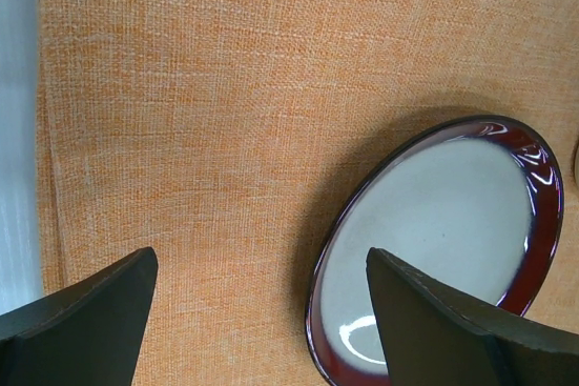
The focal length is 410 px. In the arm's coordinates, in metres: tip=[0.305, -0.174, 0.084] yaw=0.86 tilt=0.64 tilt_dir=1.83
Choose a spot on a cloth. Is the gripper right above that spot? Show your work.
Cloth: pixel (223, 93)
Going straight down, the gripper lands at: (211, 202)
Gap right in the image ≈ 0.005 m
Gap up in the image ≈ 0.052 m
Image right, in the arm's axes = (cos(yaw), sin(yaw)) = (cos(0.86), sin(0.86)) = (0.652, 0.758)
Image up, in the arm's axes = (-sin(yaw), cos(yaw)) = (-0.758, 0.652)
Move = gap right * image right + gap up * image up = 0.005 * (0.652, 0.758) + 0.052 * (-0.758, 0.652) = (-0.036, 0.038) m
New position = tip + move = (0.305, -0.174) + (-0.036, 0.038) = (0.269, -0.136) m
Length of the move = sqrt((-0.036)^2 + 0.038^2) = 0.052 m
Lined up (within 0.02 m)? 0.052 >= 0.02, so no
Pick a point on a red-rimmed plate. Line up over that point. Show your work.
Red-rimmed plate: pixel (463, 202)
Going straight down, the gripper lands at: (211, 202)
Gap right in the image ≈ 0.165 m
Gap up in the image ≈ -0.022 m
Image right, in the arm's axes = (cos(yaw), sin(yaw)) = (cos(0.86), sin(0.86)) = (0.652, 0.758)
Image up, in the arm's axes = (-sin(yaw), cos(yaw)) = (-0.758, 0.652)
Move = gap right * image right + gap up * image up = 0.165 * (0.652, 0.758) + (-0.022) * (-0.758, 0.652) = (0.124, 0.111) m
New position = tip + move = (0.305, -0.174) + (0.124, 0.111) = (0.429, -0.063) m
Length of the move = sqrt(0.124^2 + 0.111^2) = 0.166 m
Lined up before moving (within 0.02 m)? 0.166 >= 0.02, so no
